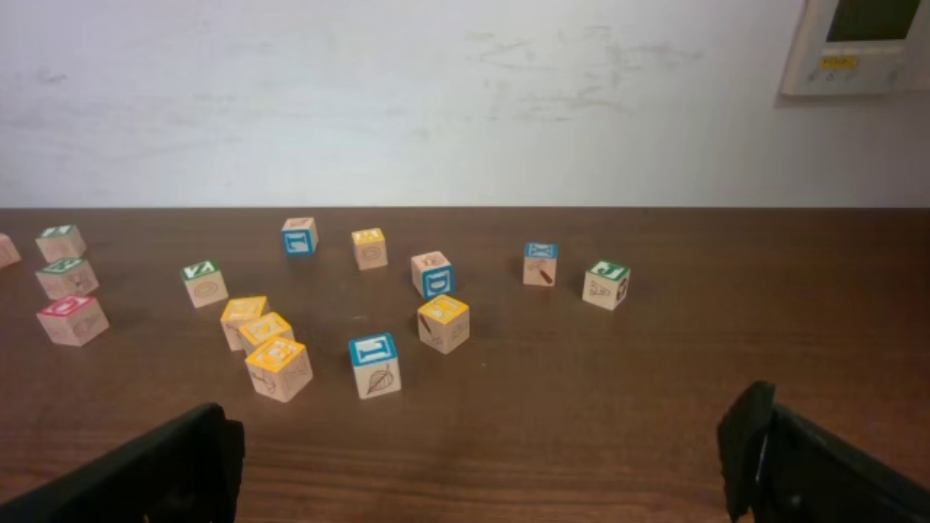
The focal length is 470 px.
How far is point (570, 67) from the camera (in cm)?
53.8
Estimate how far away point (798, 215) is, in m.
0.581
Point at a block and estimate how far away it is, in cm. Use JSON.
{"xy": [279, 361], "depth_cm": 32.4}
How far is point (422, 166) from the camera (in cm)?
60.3
